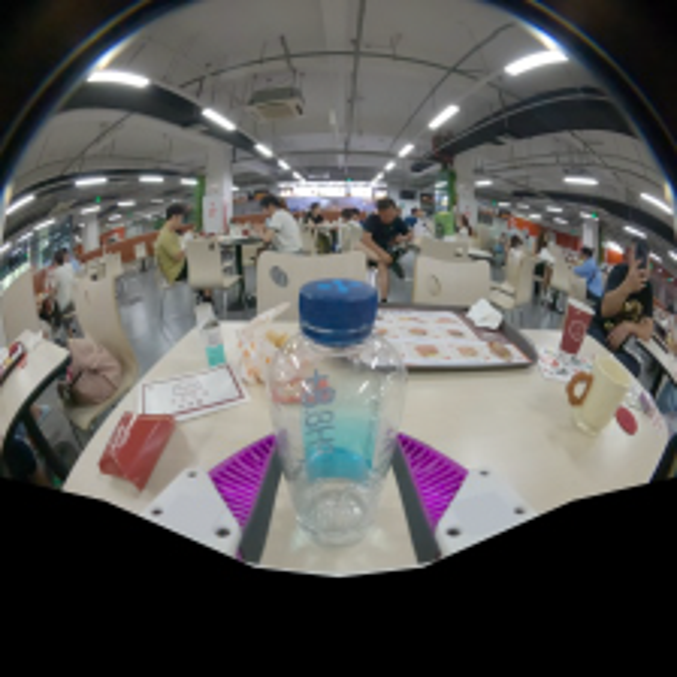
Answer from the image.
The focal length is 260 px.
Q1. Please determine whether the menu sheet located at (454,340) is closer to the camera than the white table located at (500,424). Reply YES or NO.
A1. NO

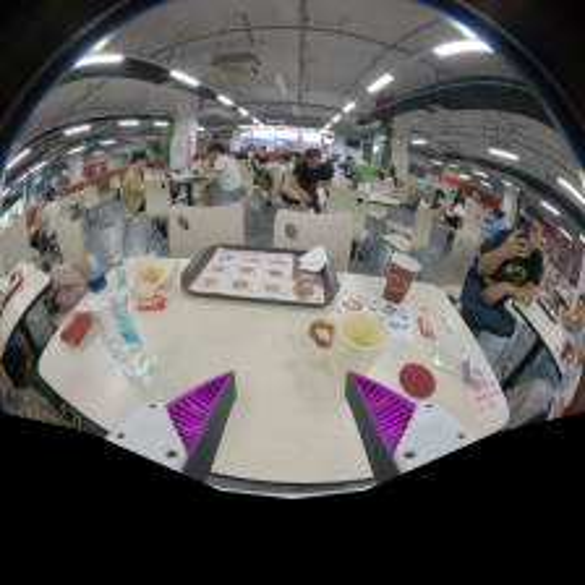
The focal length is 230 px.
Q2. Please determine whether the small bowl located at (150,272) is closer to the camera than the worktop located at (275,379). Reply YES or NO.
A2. NO

